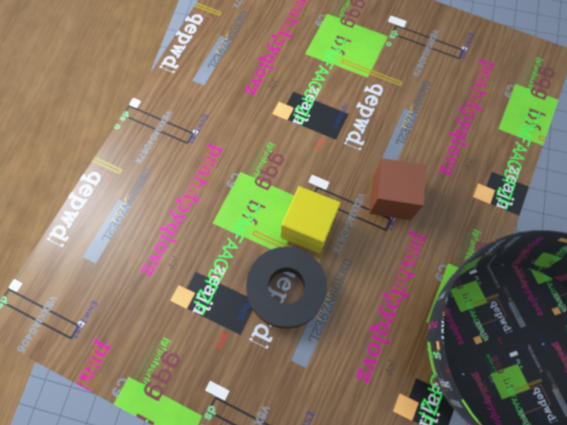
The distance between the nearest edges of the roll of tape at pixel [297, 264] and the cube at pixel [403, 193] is 3 inches.
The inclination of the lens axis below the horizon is 70 degrees.
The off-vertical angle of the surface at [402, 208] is 0 degrees.
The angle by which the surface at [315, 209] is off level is 0 degrees.
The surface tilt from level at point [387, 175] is 0 degrees.
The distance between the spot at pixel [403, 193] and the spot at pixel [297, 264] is 4 inches.
